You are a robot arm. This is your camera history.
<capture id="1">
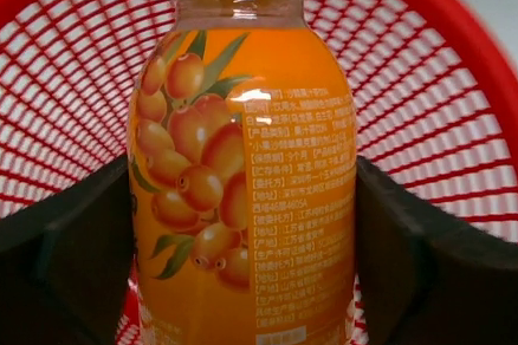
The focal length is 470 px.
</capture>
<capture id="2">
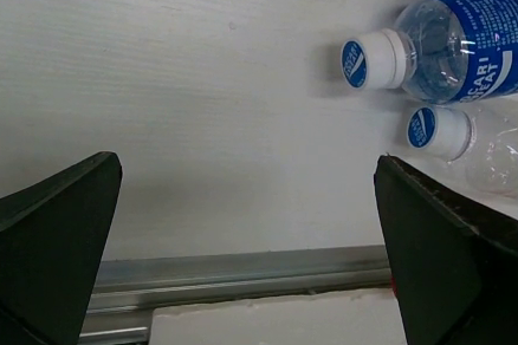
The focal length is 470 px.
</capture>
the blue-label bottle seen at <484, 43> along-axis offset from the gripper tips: 9.0 cm
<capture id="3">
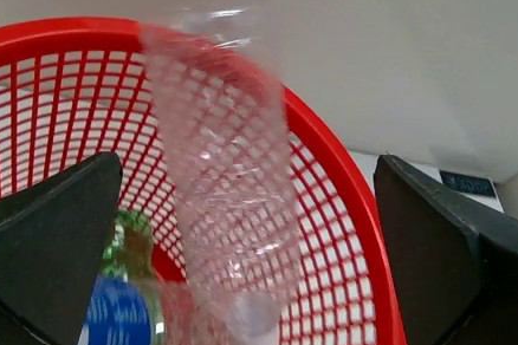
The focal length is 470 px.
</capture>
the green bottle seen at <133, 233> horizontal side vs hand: left
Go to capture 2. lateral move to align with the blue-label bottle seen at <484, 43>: right by 11.5 cm
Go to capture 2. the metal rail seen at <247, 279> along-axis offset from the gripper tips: 2.1 cm
